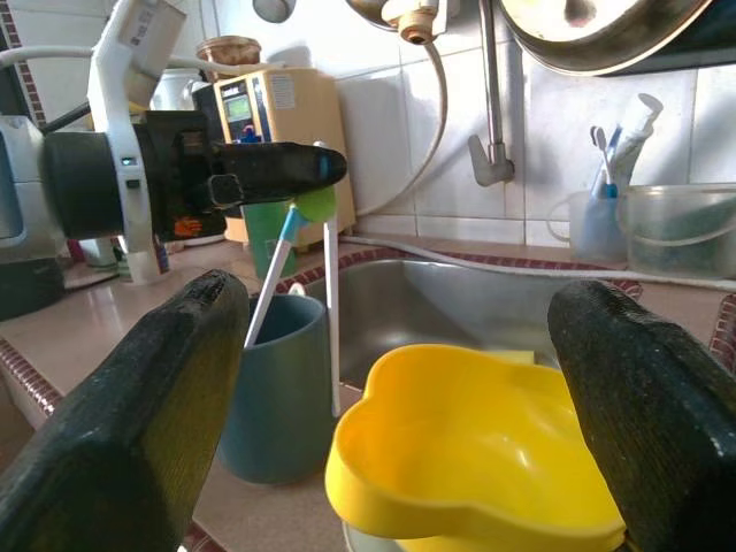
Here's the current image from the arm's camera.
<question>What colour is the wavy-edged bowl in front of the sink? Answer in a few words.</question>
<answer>Bright yellow</answer>
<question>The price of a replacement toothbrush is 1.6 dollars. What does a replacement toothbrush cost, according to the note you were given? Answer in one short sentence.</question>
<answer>A replacement toothbrush costs 1.6 dollars.</answer>
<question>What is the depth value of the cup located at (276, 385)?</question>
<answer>0.240 meters.</answer>
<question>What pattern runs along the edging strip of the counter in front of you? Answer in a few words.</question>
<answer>Small dark red mosaic tiles</answer>
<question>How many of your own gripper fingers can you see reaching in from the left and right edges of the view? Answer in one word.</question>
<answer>Two</answer>
